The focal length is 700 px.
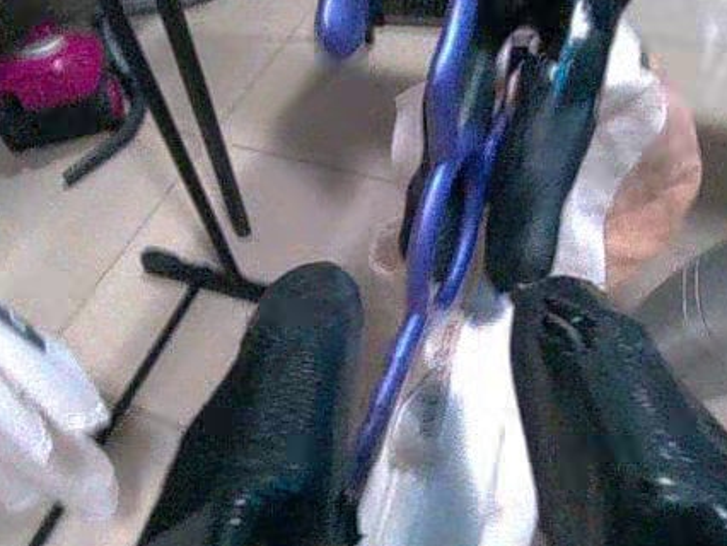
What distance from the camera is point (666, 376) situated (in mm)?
72

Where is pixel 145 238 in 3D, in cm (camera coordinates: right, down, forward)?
(-38.1, -6.1, 122.0)

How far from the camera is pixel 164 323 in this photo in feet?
3.68

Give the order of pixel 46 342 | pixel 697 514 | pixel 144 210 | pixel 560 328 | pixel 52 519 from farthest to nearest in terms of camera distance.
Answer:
pixel 144 210 > pixel 52 519 > pixel 46 342 > pixel 560 328 > pixel 697 514

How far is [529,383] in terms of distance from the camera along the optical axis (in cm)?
9.2

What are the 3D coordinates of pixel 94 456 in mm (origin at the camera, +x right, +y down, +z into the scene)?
(-240, 164, 629)

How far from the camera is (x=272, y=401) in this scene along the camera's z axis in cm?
6.8

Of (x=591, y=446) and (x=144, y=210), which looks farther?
(x=144, y=210)

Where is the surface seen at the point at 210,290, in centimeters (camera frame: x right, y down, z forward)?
(-24.9, 3.0, 114.1)

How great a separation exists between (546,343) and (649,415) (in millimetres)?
20

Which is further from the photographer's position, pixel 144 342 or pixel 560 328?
pixel 144 342

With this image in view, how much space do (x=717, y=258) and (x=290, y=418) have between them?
0.44m

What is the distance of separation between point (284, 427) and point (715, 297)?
1.412 ft

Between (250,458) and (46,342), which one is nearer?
(250,458)

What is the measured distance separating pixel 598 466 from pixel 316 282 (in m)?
0.04

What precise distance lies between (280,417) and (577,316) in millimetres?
39

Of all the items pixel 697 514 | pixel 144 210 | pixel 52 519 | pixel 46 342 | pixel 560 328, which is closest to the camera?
pixel 697 514

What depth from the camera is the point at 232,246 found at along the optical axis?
1.21 m

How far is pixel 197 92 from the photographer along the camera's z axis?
0.95 meters

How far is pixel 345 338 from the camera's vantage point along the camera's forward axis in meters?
0.08

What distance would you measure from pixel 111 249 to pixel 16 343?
75.4cm

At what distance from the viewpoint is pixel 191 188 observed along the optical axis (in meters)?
0.94

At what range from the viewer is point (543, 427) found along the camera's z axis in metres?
0.09
